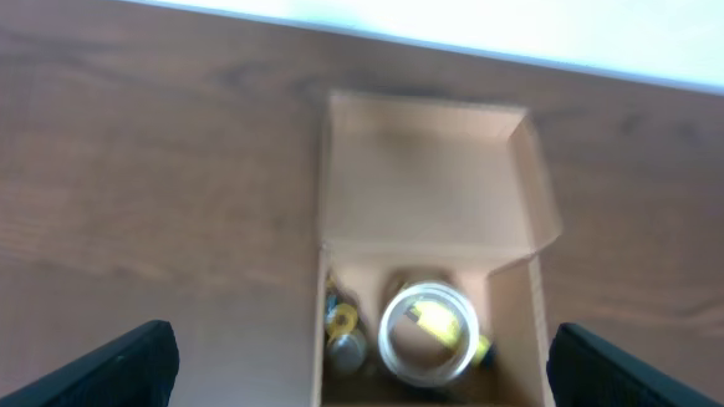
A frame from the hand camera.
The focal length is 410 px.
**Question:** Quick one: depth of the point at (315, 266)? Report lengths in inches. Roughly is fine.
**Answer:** 17 in.

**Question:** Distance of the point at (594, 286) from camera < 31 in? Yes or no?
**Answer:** Yes.

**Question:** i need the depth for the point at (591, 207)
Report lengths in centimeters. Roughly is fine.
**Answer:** 50 cm.

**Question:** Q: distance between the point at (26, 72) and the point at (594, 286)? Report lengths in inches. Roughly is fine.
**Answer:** 28 in.

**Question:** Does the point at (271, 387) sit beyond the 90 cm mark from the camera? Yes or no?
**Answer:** No.

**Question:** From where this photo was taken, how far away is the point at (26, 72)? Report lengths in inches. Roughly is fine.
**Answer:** 18 in.

